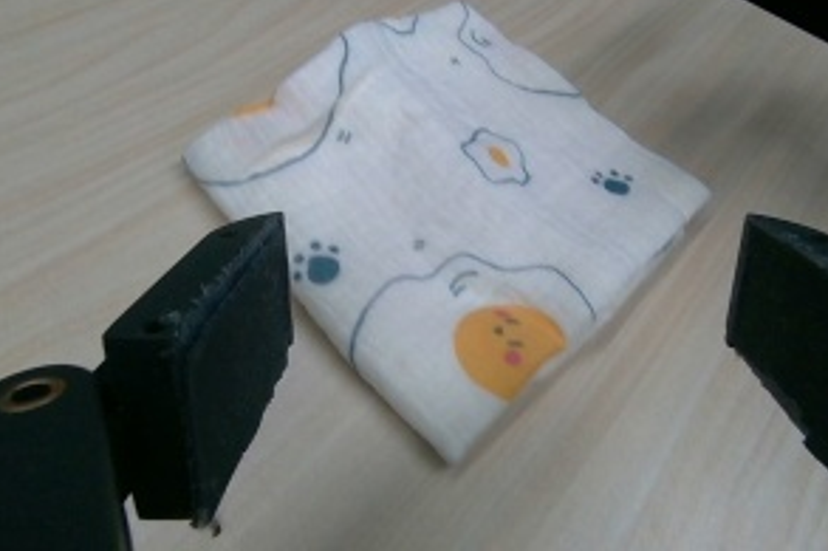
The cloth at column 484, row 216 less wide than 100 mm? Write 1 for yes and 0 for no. 0
